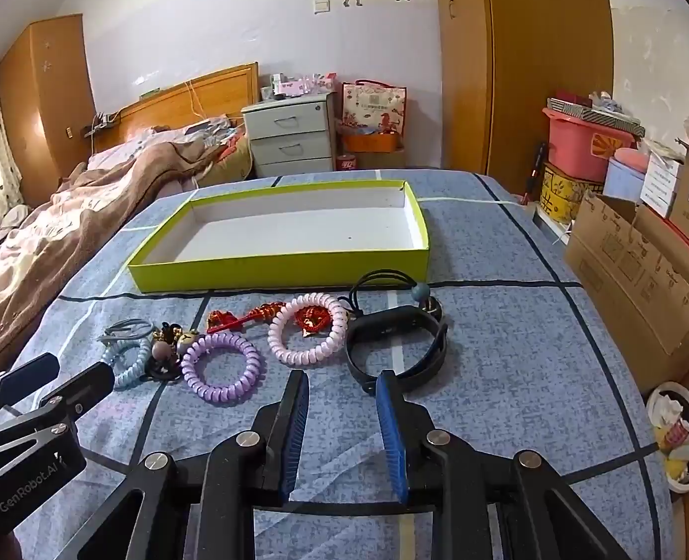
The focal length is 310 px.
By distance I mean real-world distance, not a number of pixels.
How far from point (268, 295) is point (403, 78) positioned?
1734 millimetres

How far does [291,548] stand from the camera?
0.315 ft

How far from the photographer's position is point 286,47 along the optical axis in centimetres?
137.5

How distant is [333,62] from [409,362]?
1.801 meters

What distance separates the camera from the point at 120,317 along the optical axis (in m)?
0.232

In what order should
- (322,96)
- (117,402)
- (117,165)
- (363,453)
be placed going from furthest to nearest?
(117,165) → (322,96) → (117,402) → (363,453)

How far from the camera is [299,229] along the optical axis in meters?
0.320

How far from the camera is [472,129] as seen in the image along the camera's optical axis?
40.75 inches

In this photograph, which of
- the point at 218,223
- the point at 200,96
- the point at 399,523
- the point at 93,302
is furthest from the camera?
the point at 200,96

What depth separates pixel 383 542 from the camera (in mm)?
97

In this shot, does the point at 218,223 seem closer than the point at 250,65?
Yes

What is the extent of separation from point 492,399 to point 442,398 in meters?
0.030

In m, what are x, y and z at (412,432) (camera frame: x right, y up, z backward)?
(0.020, -0.044, -0.079)

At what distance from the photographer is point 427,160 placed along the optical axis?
1751 mm

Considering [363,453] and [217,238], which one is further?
[217,238]

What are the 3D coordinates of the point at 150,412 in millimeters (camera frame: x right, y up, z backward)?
(-124, -82, -152)

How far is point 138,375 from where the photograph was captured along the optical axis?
17.8 cm

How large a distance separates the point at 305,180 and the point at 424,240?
0.861 ft

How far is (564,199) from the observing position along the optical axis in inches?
31.85

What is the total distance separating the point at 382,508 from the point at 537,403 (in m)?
0.108

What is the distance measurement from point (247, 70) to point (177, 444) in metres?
1.857

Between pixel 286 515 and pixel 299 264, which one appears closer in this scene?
pixel 286 515

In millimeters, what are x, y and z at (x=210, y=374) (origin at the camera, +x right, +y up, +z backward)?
(-88, -61, -180)
